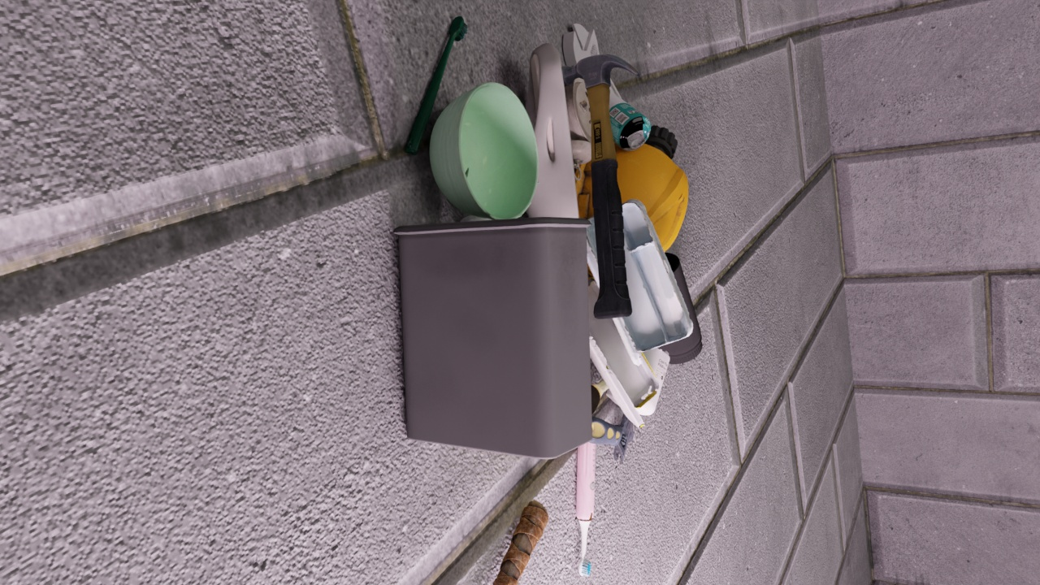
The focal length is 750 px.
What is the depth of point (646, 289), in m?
0.94
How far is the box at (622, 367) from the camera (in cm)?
105.5
